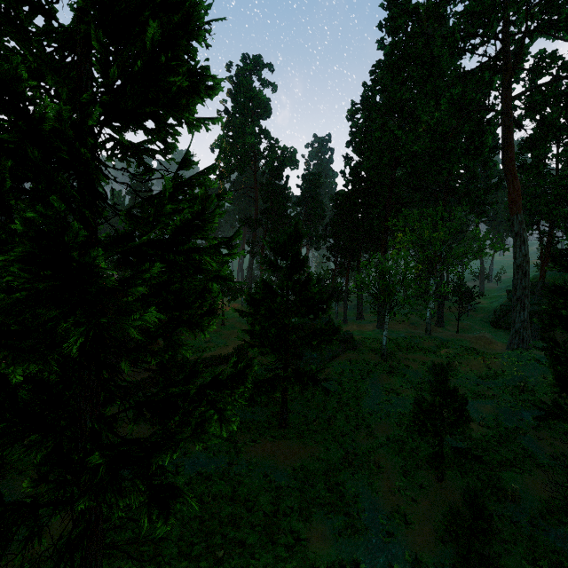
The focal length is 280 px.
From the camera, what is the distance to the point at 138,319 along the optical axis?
387 centimetres

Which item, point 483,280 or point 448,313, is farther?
point 483,280

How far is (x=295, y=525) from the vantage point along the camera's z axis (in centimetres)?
1355

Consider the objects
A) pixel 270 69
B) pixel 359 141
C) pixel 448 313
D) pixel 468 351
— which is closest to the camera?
pixel 468 351

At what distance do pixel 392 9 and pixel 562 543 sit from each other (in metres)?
50.9

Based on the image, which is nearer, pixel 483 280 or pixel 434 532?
pixel 434 532

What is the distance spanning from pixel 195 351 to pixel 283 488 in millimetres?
22939

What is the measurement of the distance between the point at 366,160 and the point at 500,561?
4323 centimetres

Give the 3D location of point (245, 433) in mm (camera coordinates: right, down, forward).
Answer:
(-2602, 10079, 19141)

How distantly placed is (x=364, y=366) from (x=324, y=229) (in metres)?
35.1

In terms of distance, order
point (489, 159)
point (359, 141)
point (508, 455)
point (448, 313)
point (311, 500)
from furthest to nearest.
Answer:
point (448, 313)
point (359, 141)
point (489, 159)
point (508, 455)
point (311, 500)

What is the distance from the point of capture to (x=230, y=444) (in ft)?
59.4

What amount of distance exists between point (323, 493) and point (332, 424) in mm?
5361

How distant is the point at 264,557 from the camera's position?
39.9 feet

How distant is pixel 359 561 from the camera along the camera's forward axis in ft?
38.6

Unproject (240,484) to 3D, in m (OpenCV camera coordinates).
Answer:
(-2.34, 10.90, 15.47)

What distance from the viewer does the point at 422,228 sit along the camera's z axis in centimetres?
3412

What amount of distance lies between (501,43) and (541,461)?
124 feet

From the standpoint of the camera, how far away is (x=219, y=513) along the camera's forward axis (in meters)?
13.8

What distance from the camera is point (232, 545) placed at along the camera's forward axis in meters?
12.5

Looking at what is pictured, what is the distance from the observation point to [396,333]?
38719 mm

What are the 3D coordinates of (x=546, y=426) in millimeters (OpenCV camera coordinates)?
(17762, 9647, 19234)
